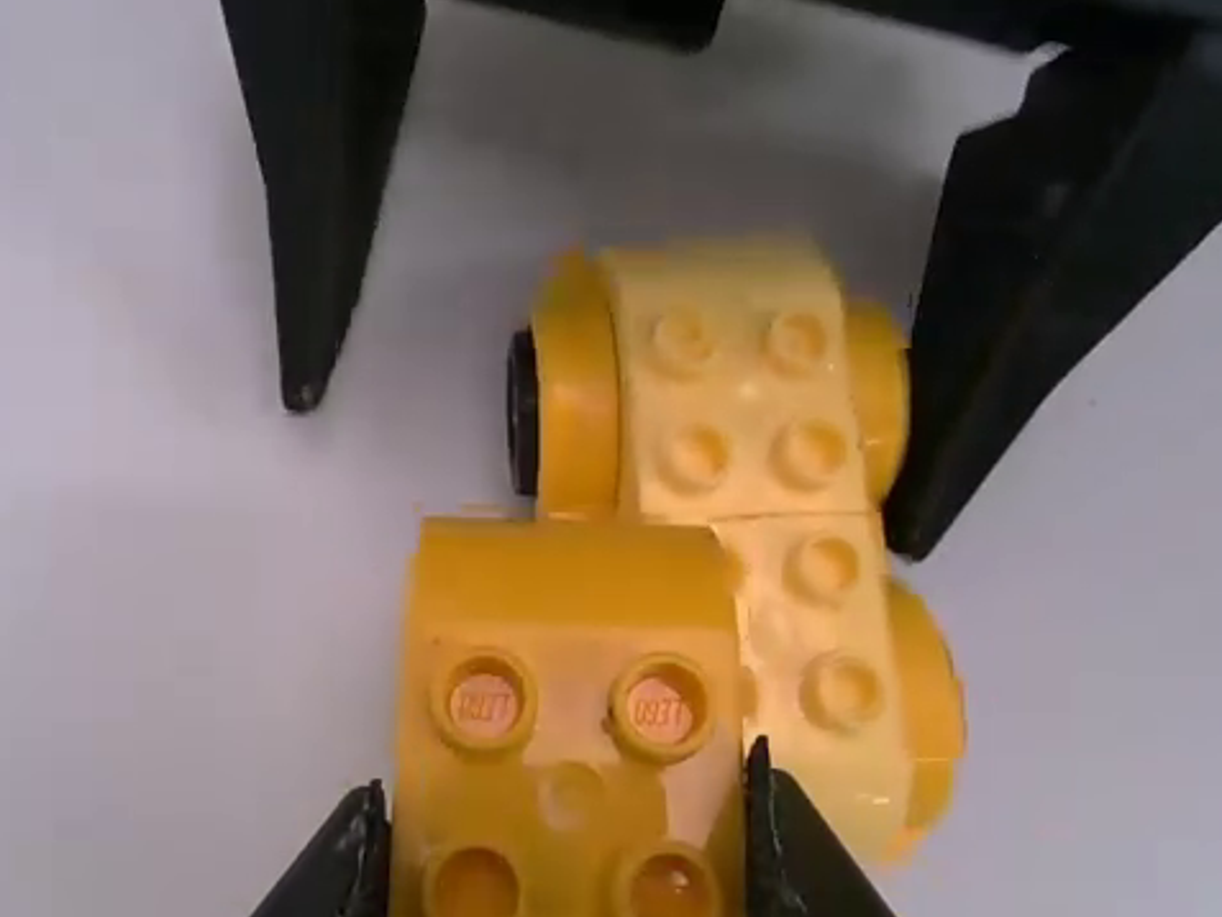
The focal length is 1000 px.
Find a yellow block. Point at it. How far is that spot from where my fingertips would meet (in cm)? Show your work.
Where the fingertips would meet: pixel (529, 844), depth ≈ 9.5 cm
Yellow block: pixel (567, 908), depth ≈ 8.6 cm
Forward = object depth - fingertip depth = 8.6 - 9.5 = -0.9 cm
Right of the fingertips ≈ 0.3 cm
Down from the fingertips ≈ 0.2 cm
Straight-line distance = √(forward² + right² + down²) = √((-0.9)² + 0.3² + 0.2²) = 1.0 cm
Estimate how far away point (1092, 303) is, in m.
0.135
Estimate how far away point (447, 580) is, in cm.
9.9
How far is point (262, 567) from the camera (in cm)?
17.0
